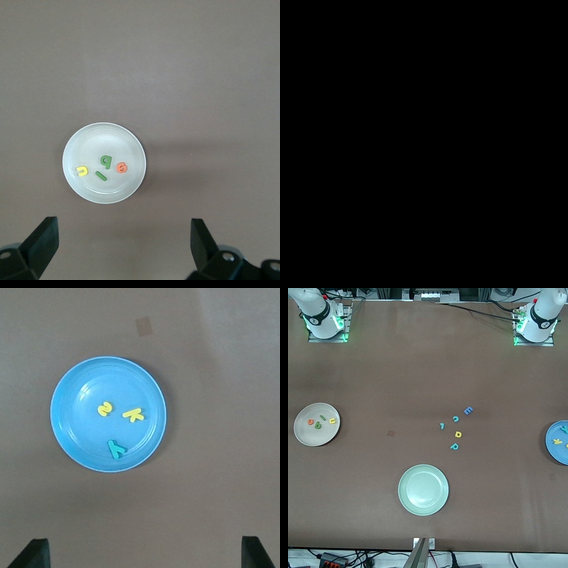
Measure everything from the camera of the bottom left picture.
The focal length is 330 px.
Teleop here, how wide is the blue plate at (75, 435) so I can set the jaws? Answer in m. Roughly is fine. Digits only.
0.20
